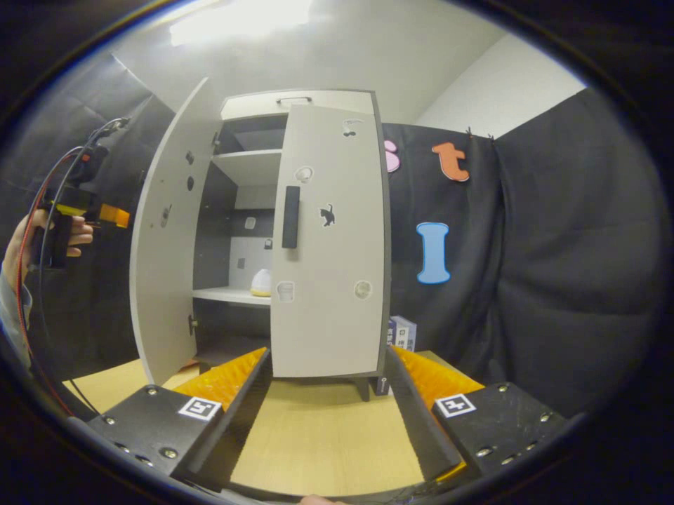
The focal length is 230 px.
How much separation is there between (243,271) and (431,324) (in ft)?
2.818

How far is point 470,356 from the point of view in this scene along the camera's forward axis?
0.927 m

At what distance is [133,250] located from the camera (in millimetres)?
273

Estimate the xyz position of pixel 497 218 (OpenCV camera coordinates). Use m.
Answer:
(0.850, -0.208, 0.961)

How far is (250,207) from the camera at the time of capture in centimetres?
80.3

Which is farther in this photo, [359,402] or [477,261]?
[477,261]

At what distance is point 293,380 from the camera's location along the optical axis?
0.568 metres

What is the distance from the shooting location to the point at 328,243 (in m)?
0.436

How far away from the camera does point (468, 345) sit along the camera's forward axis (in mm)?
930

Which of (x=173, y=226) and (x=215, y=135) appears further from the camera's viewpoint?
(x=215, y=135)

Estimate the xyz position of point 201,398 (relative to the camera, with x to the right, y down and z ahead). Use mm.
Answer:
(-62, 77, 69)

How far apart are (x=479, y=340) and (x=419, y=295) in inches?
19.20

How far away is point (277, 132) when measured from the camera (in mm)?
674

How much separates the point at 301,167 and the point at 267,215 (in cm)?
40.4

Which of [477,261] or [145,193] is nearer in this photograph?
[145,193]

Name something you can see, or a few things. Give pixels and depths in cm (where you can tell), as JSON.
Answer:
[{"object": "counter", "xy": [326, 442]}, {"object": "shoe cabinet", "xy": [298, 238], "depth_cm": 42.6}]

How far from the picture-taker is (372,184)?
461 mm

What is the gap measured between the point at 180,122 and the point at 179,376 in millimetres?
776
